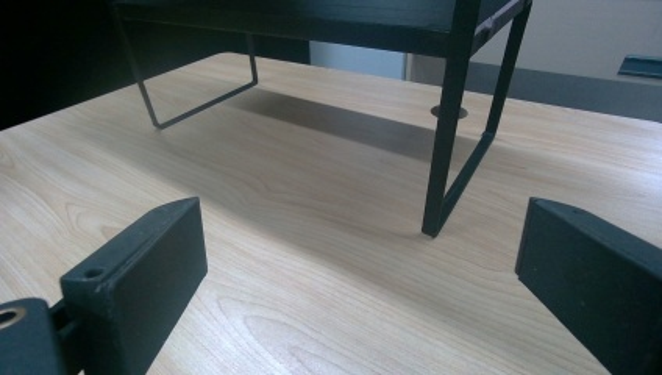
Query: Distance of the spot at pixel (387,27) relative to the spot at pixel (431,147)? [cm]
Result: About 25.1 centimetres
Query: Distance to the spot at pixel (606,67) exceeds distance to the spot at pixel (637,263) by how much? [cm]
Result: About 129.3 centimetres
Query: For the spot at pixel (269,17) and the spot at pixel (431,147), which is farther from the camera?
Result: The spot at pixel (431,147)
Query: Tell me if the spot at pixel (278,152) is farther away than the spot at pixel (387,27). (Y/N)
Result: Y
